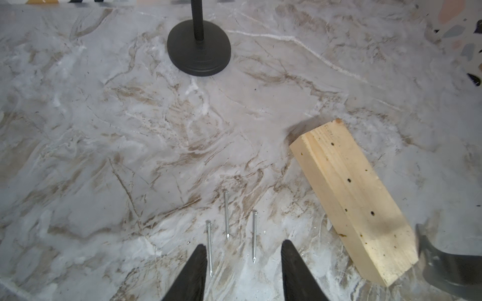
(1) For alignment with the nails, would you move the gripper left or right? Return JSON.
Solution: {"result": "left"}
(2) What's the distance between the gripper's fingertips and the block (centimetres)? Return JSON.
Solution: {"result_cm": 19.8}
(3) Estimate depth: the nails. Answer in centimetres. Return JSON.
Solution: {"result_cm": 23.1}
